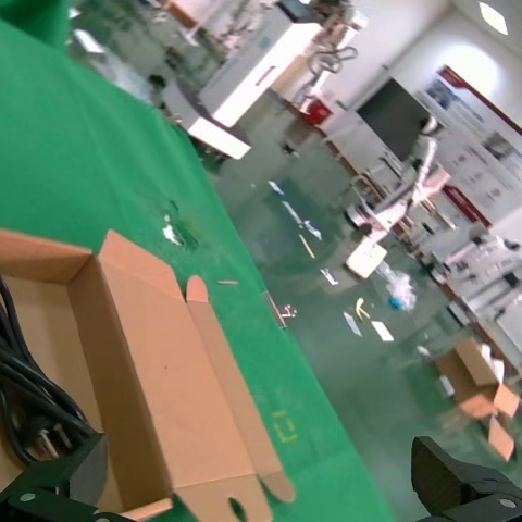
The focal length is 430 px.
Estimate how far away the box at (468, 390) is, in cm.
370.0
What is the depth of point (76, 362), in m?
0.394
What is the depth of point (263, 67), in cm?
294.0
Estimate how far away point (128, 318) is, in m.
0.411
